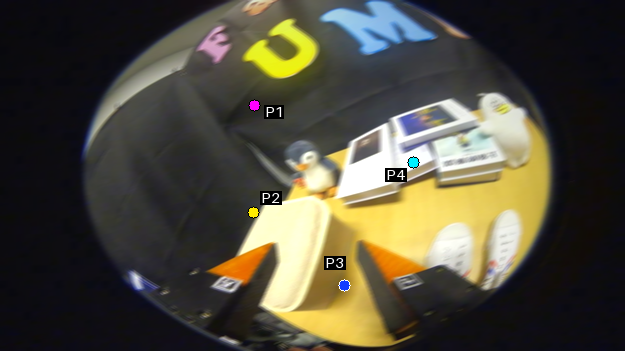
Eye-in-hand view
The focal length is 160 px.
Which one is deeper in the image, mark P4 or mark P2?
Mark P2.

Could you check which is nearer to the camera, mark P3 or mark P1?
Mark P3.

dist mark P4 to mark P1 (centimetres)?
85.1 centimeters.

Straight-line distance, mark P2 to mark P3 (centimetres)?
84.9 centimeters.

